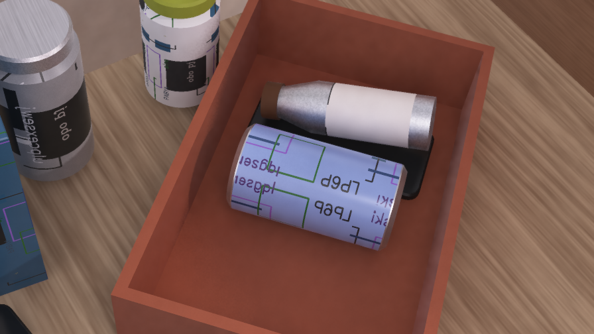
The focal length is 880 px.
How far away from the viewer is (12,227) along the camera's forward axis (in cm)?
56.2

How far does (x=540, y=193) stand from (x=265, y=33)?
265 mm

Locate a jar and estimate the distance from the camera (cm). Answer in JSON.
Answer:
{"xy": [43, 90], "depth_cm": 59.0}

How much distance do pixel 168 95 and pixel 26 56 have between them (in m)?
0.16

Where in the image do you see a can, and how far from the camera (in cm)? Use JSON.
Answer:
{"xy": [315, 186], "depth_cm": 62.0}

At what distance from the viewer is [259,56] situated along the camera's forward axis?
0.77 meters

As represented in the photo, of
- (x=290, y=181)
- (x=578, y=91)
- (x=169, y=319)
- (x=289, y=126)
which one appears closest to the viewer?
(x=169, y=319)

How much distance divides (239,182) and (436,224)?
16.1 cm

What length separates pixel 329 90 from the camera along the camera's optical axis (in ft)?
2.24

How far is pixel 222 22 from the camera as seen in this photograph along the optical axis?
2.606 feet

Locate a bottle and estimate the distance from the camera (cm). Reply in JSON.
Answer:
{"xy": [353, 112], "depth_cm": 67.5}

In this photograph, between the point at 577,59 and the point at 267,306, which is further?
the point at 577,59

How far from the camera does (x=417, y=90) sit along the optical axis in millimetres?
752

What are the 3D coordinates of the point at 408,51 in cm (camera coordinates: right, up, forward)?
(9.1, 9.5, 72.0)

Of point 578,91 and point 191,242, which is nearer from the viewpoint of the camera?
point 191,242

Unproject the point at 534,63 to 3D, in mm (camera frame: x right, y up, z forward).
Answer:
(216, 94, 800)

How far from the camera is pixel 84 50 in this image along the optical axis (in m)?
1.21

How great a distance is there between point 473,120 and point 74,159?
11.81 inches

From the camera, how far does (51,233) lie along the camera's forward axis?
0.65 meters

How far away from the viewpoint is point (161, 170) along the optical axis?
693 mm
